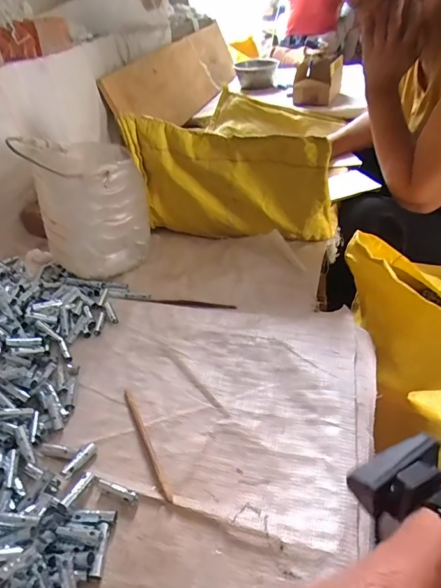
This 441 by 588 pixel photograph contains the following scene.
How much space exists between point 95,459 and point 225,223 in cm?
41.6

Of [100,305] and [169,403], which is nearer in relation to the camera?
[169,403]

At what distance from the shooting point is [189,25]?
1.07 meters

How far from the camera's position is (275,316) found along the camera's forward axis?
0.54m

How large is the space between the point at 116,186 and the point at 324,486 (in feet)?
1.50

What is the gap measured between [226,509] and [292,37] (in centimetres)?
194.6

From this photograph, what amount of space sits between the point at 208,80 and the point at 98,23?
30.9cm

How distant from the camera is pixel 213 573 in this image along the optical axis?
31.1 cm

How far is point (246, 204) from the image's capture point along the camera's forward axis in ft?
2.06

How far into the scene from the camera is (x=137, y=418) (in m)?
0.43

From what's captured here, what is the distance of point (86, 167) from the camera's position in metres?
0.65

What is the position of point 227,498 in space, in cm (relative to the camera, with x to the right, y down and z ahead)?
(0.6, 18.1, 35.5)

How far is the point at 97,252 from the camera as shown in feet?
1.97

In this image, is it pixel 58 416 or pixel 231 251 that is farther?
pixel 231 251

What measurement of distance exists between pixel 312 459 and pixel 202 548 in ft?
0.40

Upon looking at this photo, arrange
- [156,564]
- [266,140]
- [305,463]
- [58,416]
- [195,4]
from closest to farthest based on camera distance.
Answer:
[156,564]
[305,463]
[58,416]
[266,140]
[195,4]

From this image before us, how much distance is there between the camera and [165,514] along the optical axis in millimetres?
347

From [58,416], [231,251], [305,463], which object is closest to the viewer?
[305,463]

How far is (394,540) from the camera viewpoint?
0.25 metres

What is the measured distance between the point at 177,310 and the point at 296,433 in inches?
9.24

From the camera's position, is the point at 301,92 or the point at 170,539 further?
the point at 301,92

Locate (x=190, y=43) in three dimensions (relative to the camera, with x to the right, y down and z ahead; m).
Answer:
(-0.081, -0.667, 1.071)

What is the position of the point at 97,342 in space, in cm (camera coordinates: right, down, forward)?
(-15.8, 6.3, 51.7)
